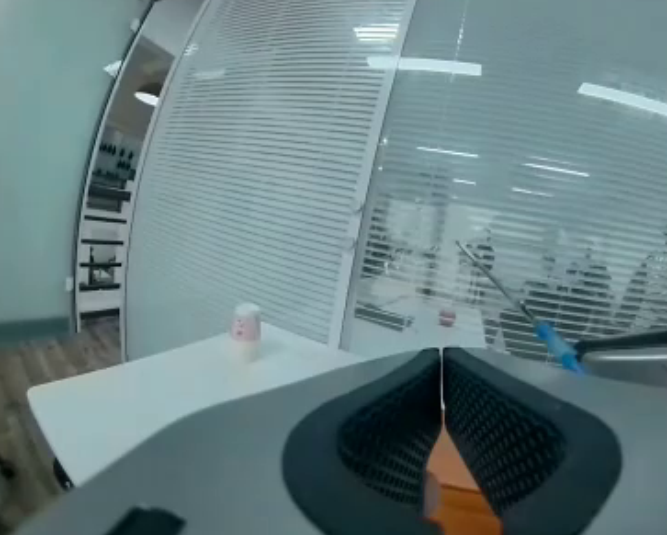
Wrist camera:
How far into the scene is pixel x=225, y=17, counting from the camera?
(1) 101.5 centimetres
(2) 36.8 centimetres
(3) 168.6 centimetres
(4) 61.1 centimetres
(1) 101.5 centimetres
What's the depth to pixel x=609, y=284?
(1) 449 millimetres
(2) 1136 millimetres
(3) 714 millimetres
(1) 449 millimetres
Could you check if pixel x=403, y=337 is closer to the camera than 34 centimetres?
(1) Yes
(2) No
(2) No
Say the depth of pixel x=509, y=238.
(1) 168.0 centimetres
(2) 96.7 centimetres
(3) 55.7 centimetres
(3) 55.7 centimetres
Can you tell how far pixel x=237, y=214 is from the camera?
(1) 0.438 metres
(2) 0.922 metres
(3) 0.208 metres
(2) 0.922 metres
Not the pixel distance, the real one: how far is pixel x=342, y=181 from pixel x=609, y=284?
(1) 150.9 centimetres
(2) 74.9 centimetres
(2) 74.9 centimetres
